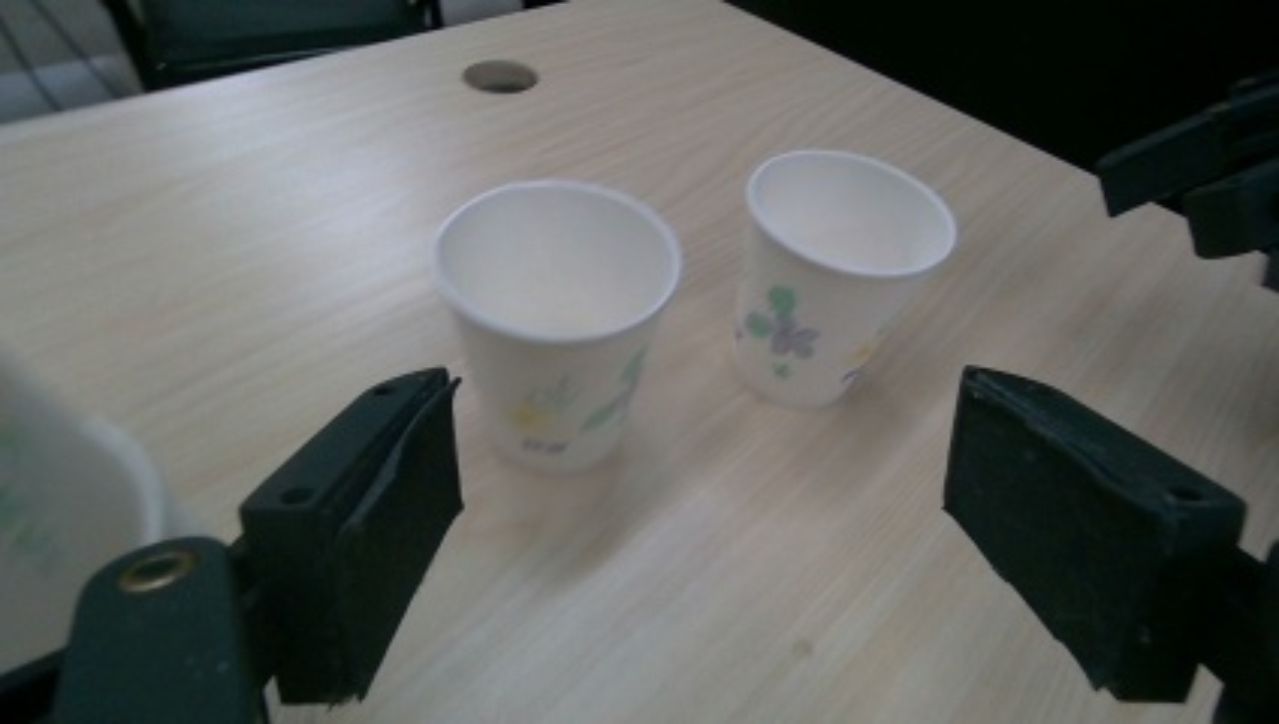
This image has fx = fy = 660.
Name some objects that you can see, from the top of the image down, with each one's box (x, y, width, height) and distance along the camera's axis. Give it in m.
1. white paper cup: [736, 151, 220, 256]; 0.260 m
2. white paper cup: [431, 181, 251, 290]; 0.236 m

